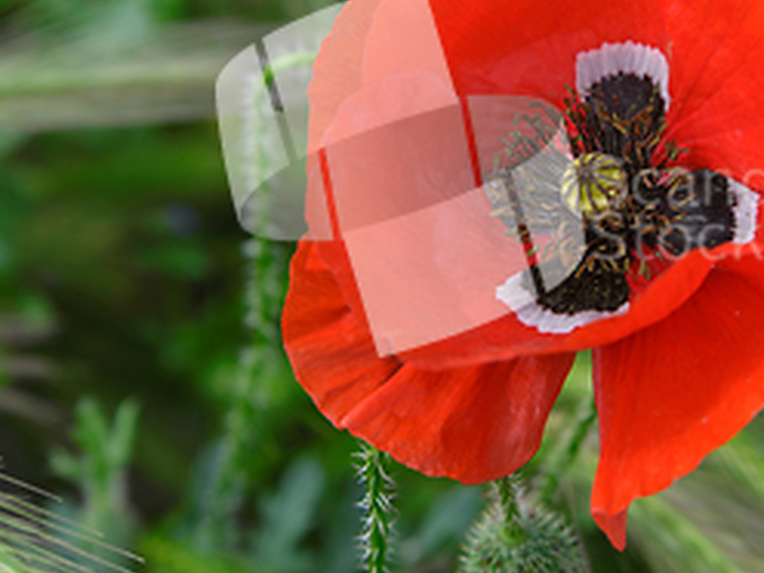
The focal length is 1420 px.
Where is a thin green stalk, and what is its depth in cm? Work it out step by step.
Position in the image: (251, 352)
Endpoints: (217, 537), (257, 106)
Size in the image = sqrt((257 - 217)**2 + (537 - 106)**2) = 433 px
Physical size ~ 6.6 cm
Distance = focal length * physical size / size in the image = 1420 * 6.6 / 433 = 21.6 cm
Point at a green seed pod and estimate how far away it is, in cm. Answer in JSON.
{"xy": [519, 571], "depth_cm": 17.5}
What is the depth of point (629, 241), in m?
0.198
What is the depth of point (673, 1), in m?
0.185
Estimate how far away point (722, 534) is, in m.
0.208
